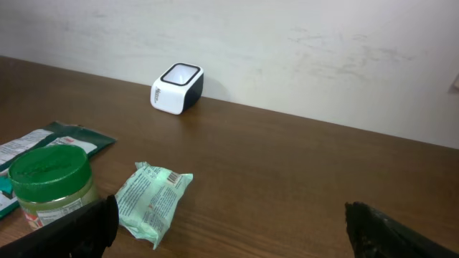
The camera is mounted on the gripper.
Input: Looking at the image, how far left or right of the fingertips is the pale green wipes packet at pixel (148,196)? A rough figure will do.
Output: 0.09 m left
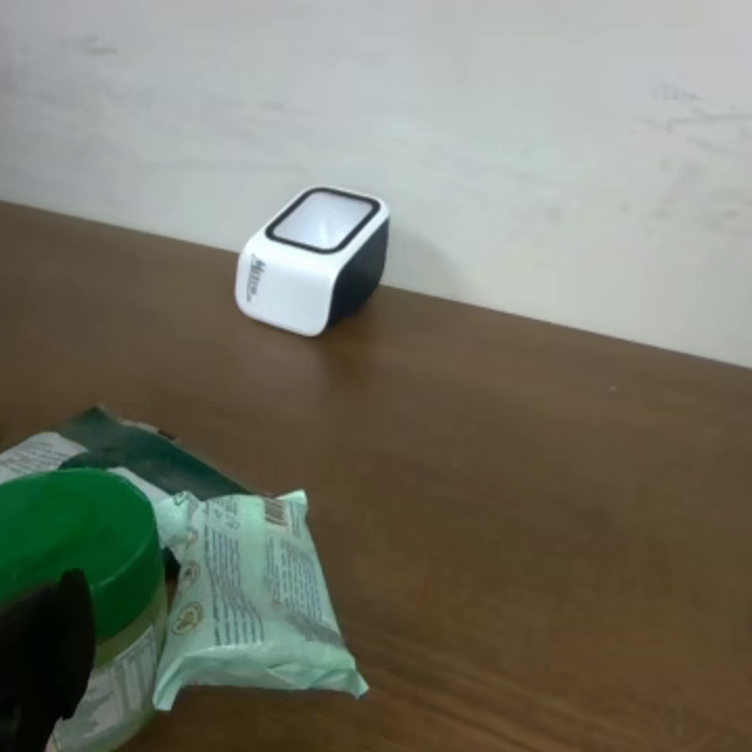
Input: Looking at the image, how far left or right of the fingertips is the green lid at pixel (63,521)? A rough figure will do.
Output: 0.12 m left
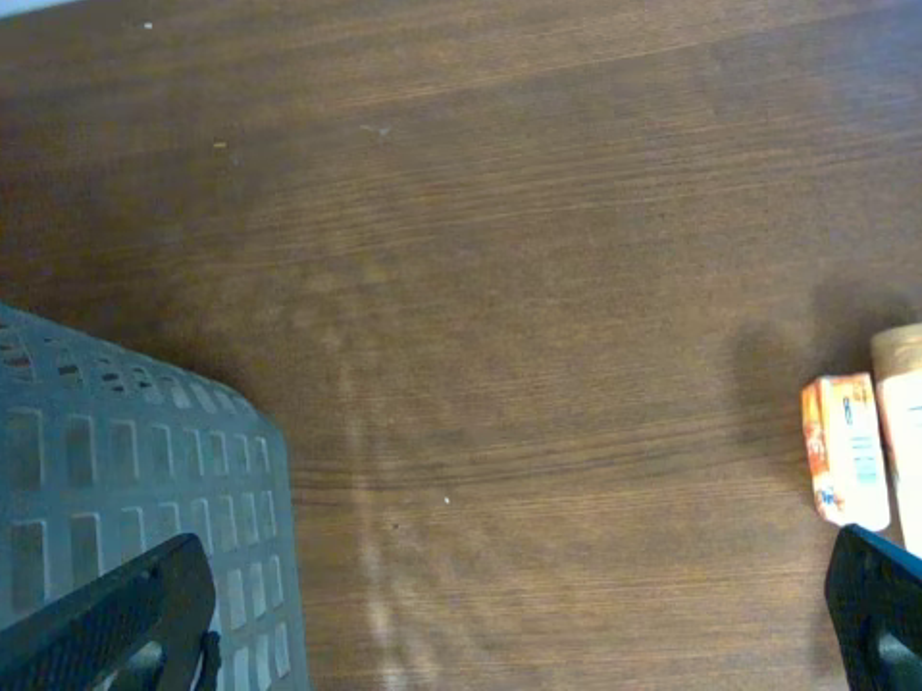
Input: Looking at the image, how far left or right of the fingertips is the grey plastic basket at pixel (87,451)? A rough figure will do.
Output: 0.16 m left
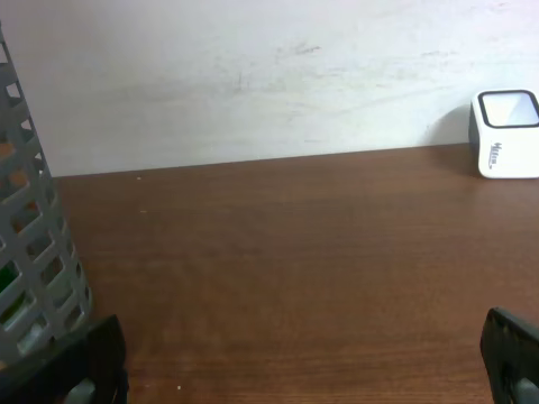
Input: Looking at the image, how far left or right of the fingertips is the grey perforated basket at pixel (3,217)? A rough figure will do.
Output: 0.19 m left
